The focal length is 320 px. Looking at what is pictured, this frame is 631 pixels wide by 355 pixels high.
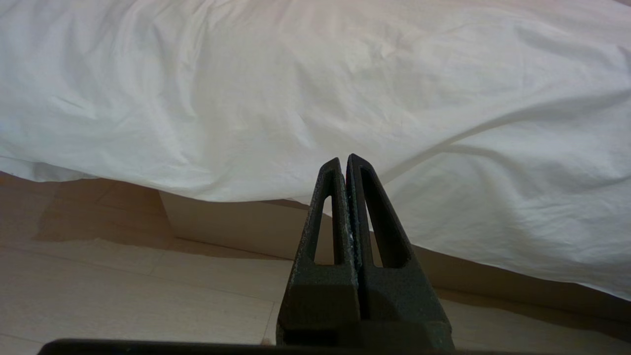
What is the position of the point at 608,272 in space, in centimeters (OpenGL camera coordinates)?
(47.3, -14.8, -51.8)

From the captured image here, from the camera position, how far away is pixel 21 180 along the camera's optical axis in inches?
42.52

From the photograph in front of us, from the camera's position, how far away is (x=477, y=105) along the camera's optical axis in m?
0.45

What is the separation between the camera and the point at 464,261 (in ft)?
2.56

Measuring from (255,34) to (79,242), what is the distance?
2.699ft

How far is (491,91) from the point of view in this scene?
44.9 cm

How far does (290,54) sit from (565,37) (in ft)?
1.37

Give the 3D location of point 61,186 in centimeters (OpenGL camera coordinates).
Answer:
(-84.9, -1.6, -107.2)

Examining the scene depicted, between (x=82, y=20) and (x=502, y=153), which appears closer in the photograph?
(x=502, y=153)

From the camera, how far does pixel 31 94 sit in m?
0.46

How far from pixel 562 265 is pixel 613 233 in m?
0.08

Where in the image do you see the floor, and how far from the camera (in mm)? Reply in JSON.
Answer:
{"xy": [122, 291], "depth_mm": 825}

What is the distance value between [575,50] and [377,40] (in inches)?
11.42

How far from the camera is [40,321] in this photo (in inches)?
30.20

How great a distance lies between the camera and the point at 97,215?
99.1 centimetres

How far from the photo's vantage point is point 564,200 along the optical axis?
1.549 feet

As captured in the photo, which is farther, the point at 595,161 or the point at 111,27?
the point at 111,27
